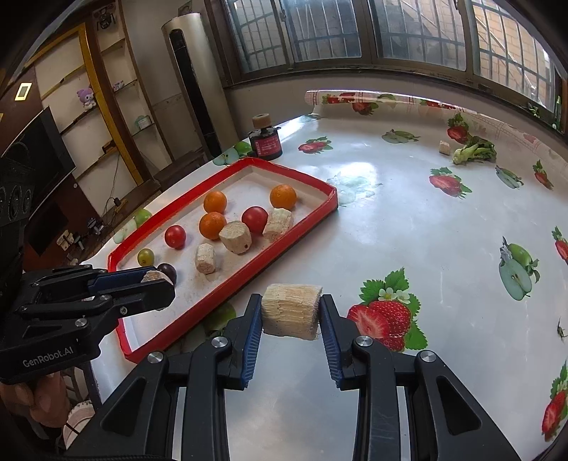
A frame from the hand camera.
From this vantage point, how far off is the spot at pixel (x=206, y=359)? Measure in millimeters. The depth is 66 millimeters.
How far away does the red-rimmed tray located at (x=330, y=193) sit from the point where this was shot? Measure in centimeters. I'd say 24 centimeters.
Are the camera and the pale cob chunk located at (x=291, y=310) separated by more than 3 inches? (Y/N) Y
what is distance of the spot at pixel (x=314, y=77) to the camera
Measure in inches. I'd estimate 46 inches.
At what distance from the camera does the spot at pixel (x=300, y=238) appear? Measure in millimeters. Maybe 249 millimeters.
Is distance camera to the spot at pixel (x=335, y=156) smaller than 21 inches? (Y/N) Y
